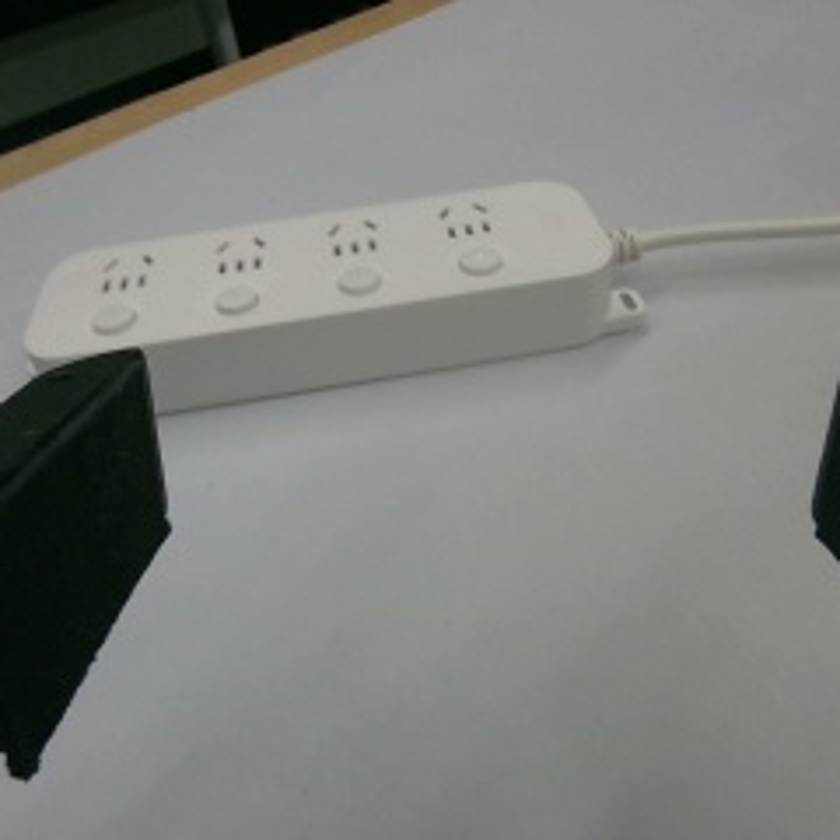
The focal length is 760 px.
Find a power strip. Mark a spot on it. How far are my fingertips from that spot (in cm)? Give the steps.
Where the fingertips would meet: at (502, 433), depth ≈ 11.2 cm
Power strip: at (369, 292), depth ≈ 25.8 cm
Forward = object depth − fingertip depth = 25.8 − 11.2 = 14.6 cm
Right of the fingertips ≈ -3.2 cm
Down from the fingertips ≈ -4.5 cm
Total distance = √(forward² + right² + down²) = √(14.6² + (-3.2)² + (-4.5)²) = 15.6 cm
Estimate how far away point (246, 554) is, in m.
0.222
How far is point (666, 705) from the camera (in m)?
0.178
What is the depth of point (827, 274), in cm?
29.2
